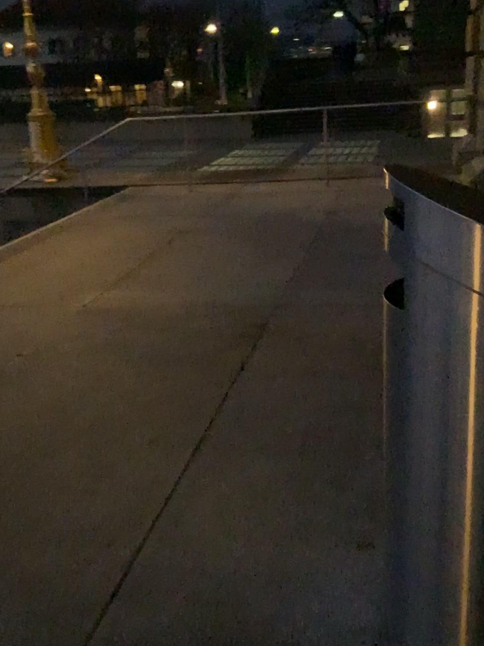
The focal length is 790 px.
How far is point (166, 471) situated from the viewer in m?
3.16

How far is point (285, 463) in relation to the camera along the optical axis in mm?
3161

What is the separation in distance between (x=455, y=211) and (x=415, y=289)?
204 mm

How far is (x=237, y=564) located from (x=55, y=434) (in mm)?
1326

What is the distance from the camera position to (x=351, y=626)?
2.23m

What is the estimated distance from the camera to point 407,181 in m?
1.75

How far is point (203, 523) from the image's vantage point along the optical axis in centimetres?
278

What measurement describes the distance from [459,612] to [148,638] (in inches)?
34.4

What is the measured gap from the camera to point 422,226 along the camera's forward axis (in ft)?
5.56

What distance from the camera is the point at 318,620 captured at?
89.0 inches

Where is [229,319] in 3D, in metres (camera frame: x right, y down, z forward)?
(-0.08, -0.02, 4.96)

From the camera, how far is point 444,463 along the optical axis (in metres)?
1.80

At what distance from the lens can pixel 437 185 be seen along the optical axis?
5.70 feet

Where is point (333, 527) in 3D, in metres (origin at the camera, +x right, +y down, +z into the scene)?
(0.31, 0.70, 2.71)

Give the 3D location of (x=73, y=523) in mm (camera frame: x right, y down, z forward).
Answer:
(-603, 718, 2818)
